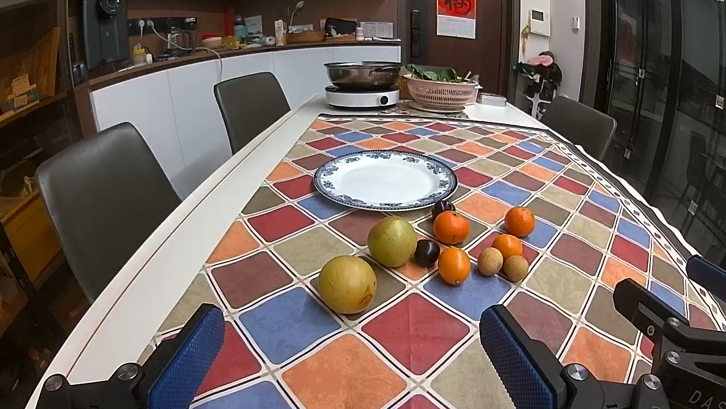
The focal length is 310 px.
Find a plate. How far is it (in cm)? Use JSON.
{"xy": [385, 179], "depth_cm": 47.8}
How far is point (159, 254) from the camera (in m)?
0.33
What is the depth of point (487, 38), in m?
2.07
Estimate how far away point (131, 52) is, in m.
1.06
